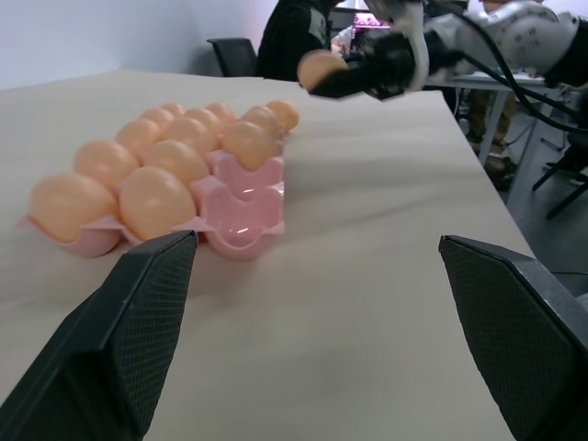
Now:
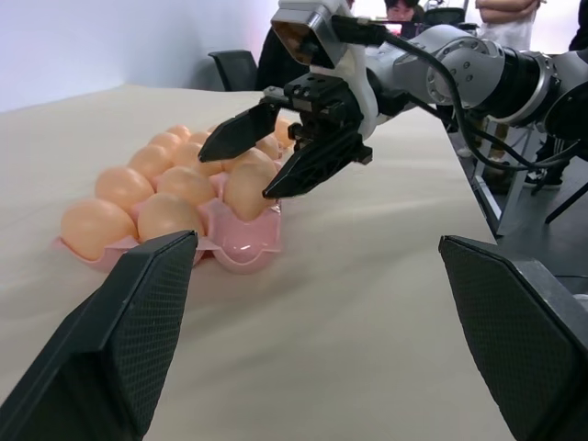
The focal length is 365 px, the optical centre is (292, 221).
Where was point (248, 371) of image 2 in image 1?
[245, 372]
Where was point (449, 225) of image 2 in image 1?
[467, 211]
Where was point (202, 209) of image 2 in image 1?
[195, 187]
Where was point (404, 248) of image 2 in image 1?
[420, 234]
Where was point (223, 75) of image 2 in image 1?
[222, 62]
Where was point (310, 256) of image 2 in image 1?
[316, 242]
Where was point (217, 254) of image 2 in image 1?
[211, 236]
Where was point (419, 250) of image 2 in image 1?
[436, 236]
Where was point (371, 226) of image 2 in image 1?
[382, 211]
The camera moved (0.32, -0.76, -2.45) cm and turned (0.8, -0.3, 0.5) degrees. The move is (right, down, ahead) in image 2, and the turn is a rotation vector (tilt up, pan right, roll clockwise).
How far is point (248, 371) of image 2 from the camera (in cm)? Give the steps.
In image 1: (245, 372)
Lens distortion: small
Without the rotation = (245, 372) rotated by (-0.8, 0.3, -0.5) degrees = (248, 378)
Shift in y = 378 - 371 = 7 px, too small to triangulate
Depth by eye ≈ 15.0 cm
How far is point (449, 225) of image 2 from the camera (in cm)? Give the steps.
In image 1: (467, 211)
Lens distortion: small
Without the rotation = (467, 211) rotated by (-0.8, 0.3, -0.5) degrees = (469, 215)
Shift in x = 469 - 449 = 20 px
Pixels from centre = 469 - 292 = 177 px
Depth = (focal length · move right - pixels from centre · move ahead) / shift = (365 · 0.32 - 177 · (-2.45)) / 20 = (116.8 - (-433.65)) / 20 = 550.45 / 20 = 27.5 cm
